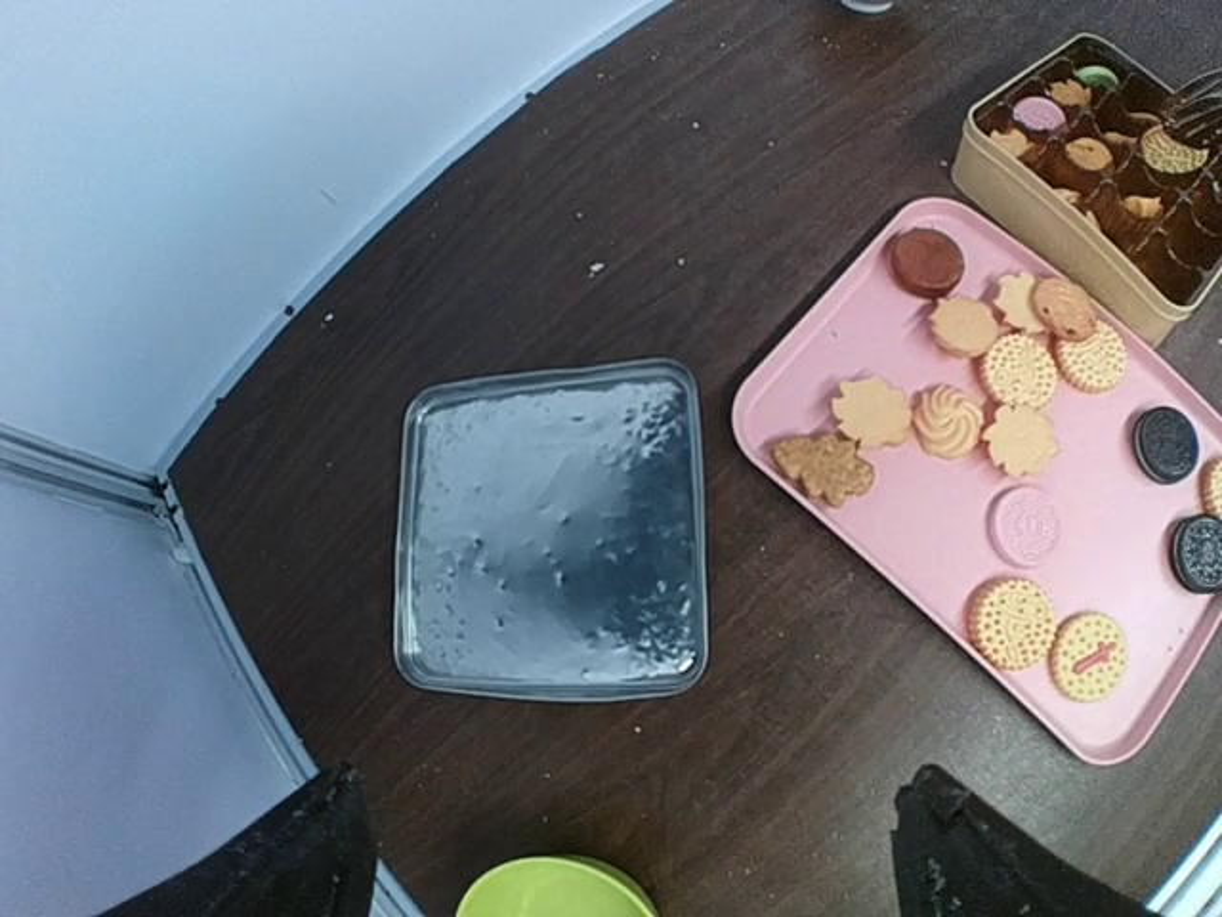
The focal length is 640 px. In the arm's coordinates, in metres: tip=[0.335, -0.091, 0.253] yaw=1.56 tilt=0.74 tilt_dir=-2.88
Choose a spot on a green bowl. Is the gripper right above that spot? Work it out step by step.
Green bowl: pixel (537, 887)
Where the gripper would land: (740, 707)
Offset right in the picture ≈ -0.105 m
Offset up in the picture ≈ -0.104 m
Picture right, in the arm's axes = (cos(yaw), sin(yaw)) = (cos(1.56), sin(1.56)) = (0.011, 1.000)
Picture up, in the arm's axes = (-sin(yaw), cos(yaw)) = (-1.000, 0.011)
Move = offset right × picture right + offset up × picture up = -0.105 × (0.011, 1.000) + (-0.104) × (-1.000, 0.011) = (0.103, -0.106) m
Target = tip + move = (0.335, -0.091) + (0.103, -0.106) = (0.438, -0.197) m
Length of the move = √(0.103² + (-0.106)²) = 0.148 m
Lined up (within 0.02 m)? 0.148 ≥ 0.02, so no
